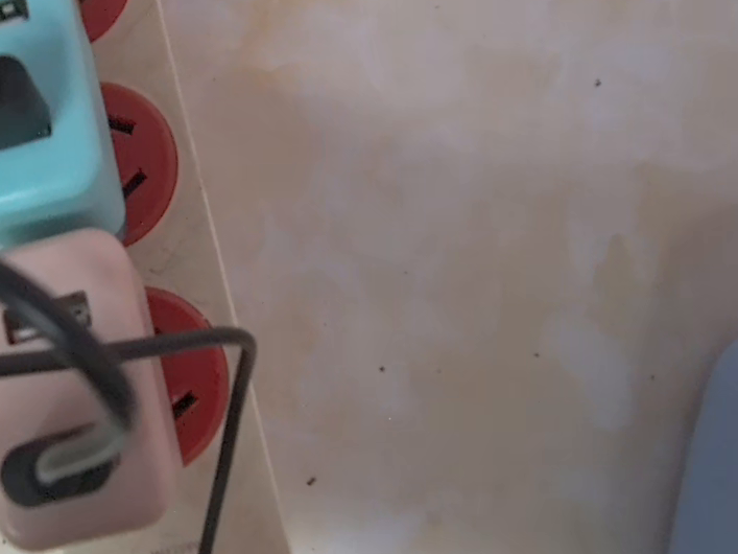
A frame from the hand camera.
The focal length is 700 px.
Q1. the depth at pixel (606, 140)?
A1. about 8.3 inches

Q2. What distance is there between pixel (50, 200) and pixel (408, 360)?
A2. about 4.4 inches

Q3. Along the viewing direction, how far away is pixel (656, 92)?
A3. about 8.5 inches

Q4. Need the farther of pixel (408, 360) and pixel (50, 200) from the camera.
A4. pixel (408, 360)

Q5. How far is pixel (405, 299) away from pixel (545, 59)?
A5. about 2.7 inches

Q6. Looking at this photo, what's the depth of pixel (477, 355)?
A6. about 7.6 inches

